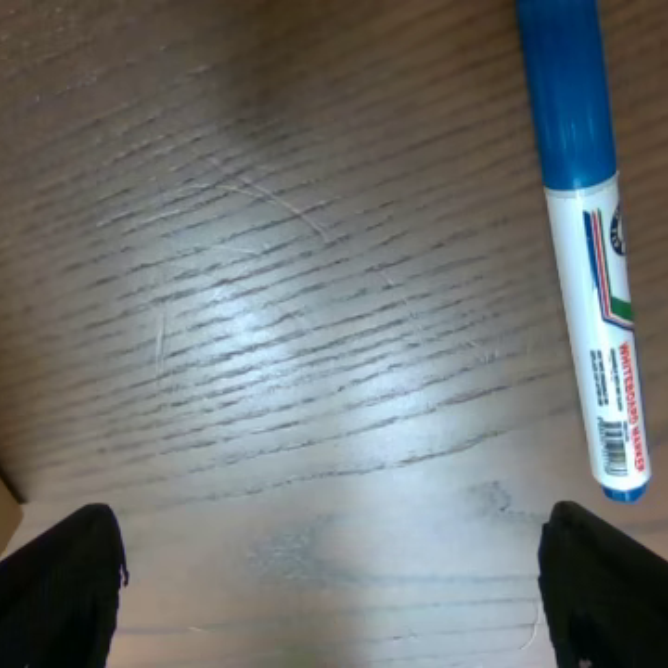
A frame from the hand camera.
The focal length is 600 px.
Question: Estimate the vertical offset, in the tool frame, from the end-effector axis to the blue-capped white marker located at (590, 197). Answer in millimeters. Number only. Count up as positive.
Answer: 44

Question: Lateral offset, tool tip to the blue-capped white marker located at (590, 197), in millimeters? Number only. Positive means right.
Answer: 55

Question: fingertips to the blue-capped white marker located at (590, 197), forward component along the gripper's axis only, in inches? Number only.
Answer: 2.2

